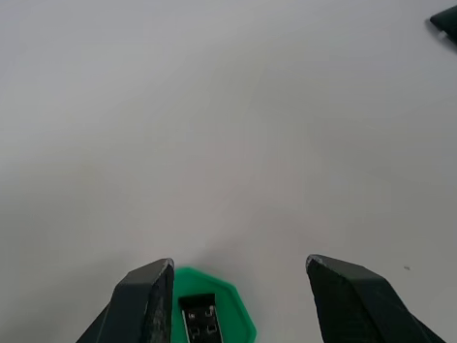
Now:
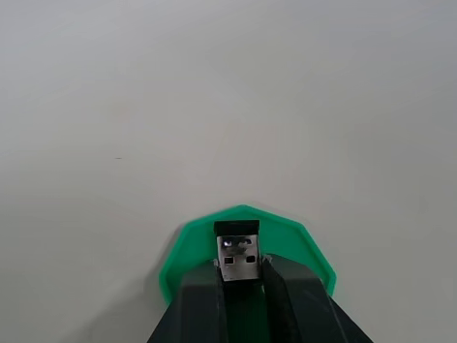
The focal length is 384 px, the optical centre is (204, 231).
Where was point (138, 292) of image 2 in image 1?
hidden
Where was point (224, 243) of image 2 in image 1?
moved
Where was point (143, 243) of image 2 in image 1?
[104, 294]
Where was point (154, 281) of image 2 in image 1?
hidden
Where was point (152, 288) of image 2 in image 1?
hidden
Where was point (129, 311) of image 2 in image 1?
out of view
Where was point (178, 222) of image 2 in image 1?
hidden
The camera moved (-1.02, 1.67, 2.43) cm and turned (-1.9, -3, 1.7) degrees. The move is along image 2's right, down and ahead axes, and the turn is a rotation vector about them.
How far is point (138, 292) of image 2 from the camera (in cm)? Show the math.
Match in image 1: hidden, so can't triangulate
Depth by eye ≈ 11.7 cm
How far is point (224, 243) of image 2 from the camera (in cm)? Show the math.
Match in image 1: it moved, so can't triangulate
Depth by eye ≈ 10.4 cm
